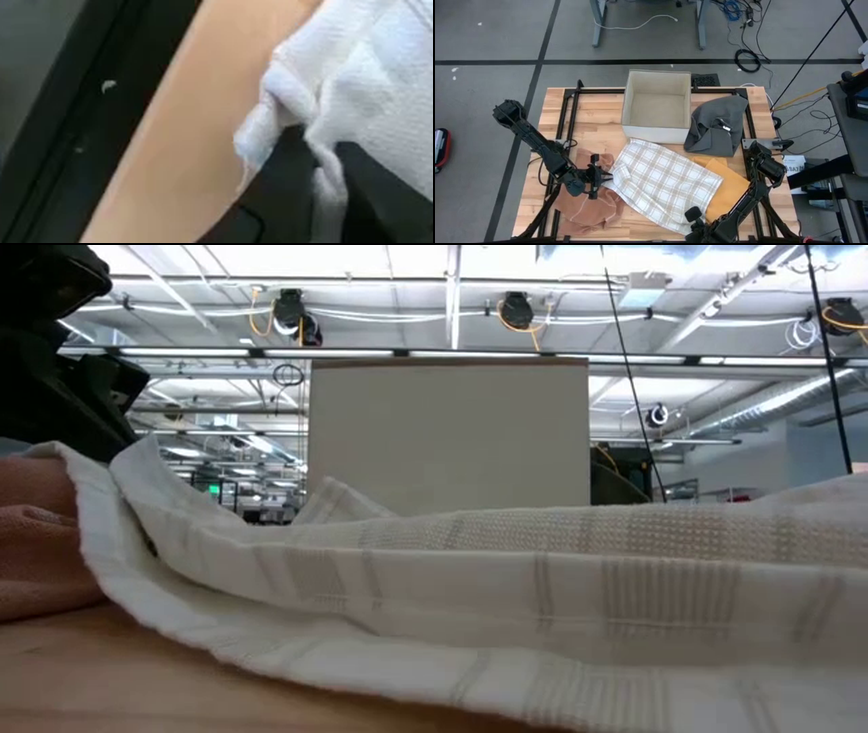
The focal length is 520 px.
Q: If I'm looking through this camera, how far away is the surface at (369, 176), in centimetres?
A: 8.6 cm
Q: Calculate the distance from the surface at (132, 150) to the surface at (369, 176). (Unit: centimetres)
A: 4.2 cm
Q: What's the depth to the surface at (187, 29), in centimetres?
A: 9.3 cm
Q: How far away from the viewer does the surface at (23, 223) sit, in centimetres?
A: 9.9 cm
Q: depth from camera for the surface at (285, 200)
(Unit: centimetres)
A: 7.7 cm
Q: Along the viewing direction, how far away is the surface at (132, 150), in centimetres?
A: 9.6 cm
